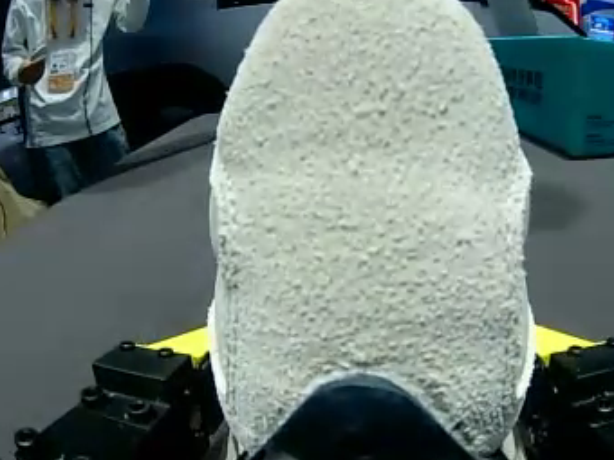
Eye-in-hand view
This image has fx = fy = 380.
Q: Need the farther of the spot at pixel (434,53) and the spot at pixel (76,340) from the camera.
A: spot at pixel (76,340)
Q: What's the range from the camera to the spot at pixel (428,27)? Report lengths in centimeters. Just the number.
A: 6.3
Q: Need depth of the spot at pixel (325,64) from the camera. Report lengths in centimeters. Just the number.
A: 6.6
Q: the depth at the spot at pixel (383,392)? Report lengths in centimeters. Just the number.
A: 5.8
